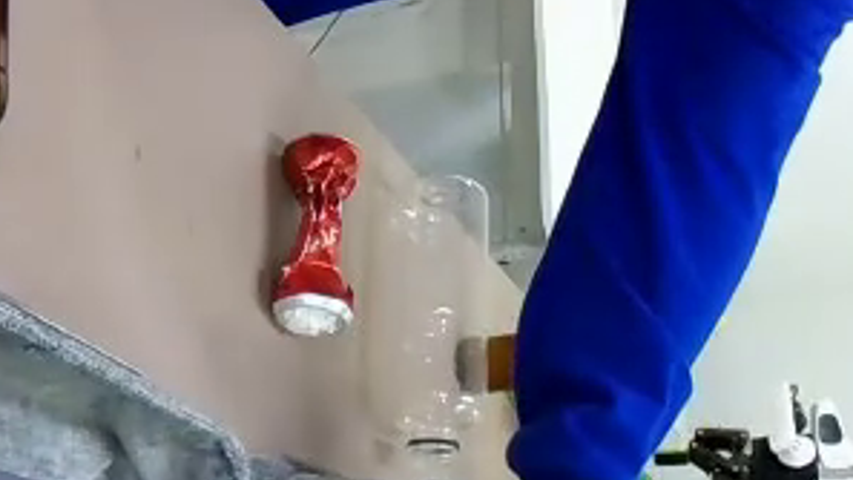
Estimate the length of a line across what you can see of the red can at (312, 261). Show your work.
Real span ≈ 13.0 cm
Edge pixels: (310, 337), (318, 136)
Span in pixels = sqrt((318 - 310)^2 + (337 - 136)^2) = 201 px
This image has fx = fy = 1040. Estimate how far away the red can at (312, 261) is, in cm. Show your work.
Distance = focal length * real span / span in pixels = 1040 * 13.0 / 201 = 67.3 cm
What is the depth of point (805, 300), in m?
3.71
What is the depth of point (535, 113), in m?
1.50
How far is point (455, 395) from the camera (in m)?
0.95
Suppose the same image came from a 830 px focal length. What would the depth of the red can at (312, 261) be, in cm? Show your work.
Distance = focal length * real span / span in pixels = 830 * 13.0 / 201 = 53.7 cm
